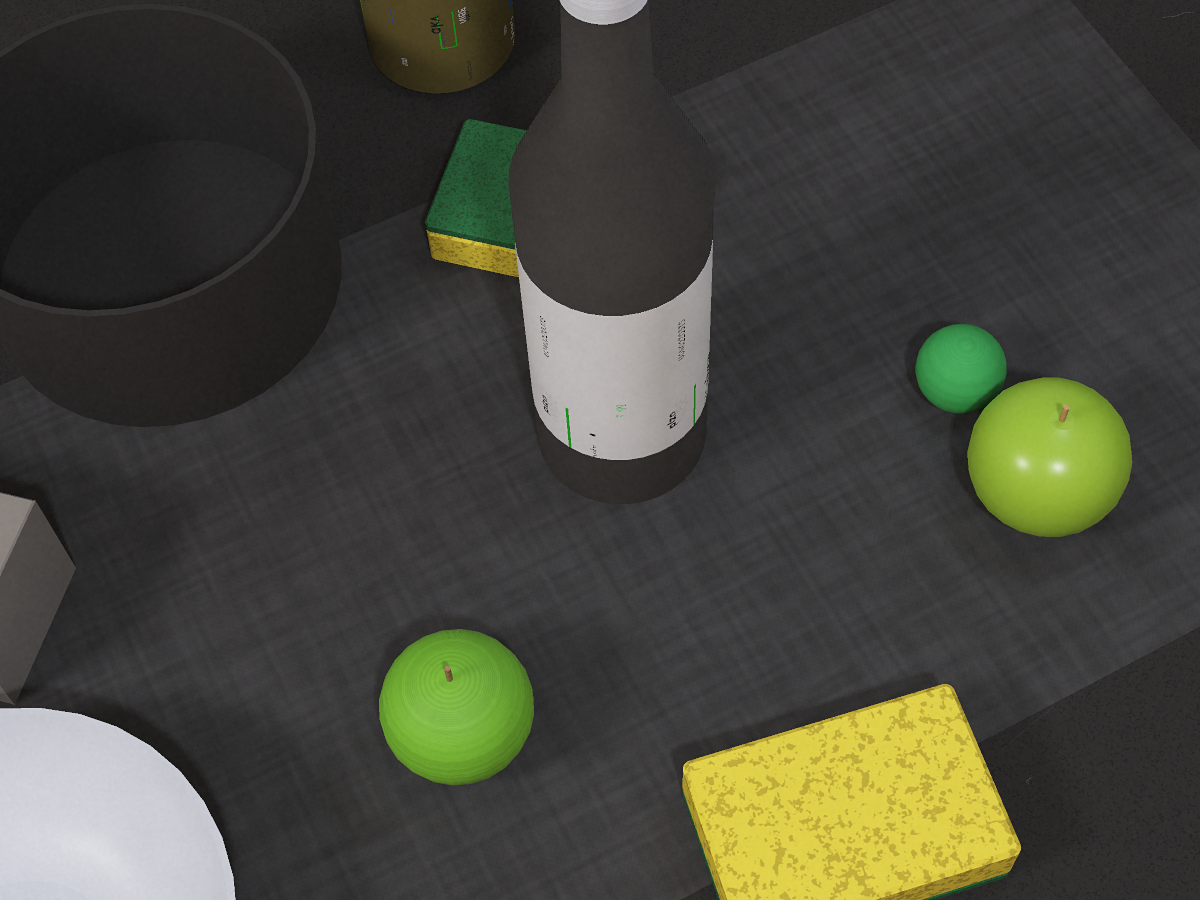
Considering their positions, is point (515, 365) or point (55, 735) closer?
point (55, 735)

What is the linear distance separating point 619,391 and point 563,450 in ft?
0.225

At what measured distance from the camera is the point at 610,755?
800 millimetres

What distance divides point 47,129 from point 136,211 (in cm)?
5.6

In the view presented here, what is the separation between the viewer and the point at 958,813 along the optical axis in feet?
2.463

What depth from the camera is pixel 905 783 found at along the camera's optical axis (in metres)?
0.757

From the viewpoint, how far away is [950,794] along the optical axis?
0.754 m

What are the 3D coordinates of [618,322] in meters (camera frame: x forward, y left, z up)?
(0.731, -0.007, 0.048)

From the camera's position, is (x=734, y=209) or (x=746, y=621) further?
(x=734, y=209)

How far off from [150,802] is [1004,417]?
1.246 feet

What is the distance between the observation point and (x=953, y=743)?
765 millimetres

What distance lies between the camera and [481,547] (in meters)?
0.849

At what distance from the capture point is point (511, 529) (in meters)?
0.853

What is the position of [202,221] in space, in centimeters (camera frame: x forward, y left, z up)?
(93.6, 19.1, 11.0)

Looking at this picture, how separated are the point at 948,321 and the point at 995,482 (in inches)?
4.60

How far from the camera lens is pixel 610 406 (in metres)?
0.784

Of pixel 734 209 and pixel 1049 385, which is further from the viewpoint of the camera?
pixel 734 209
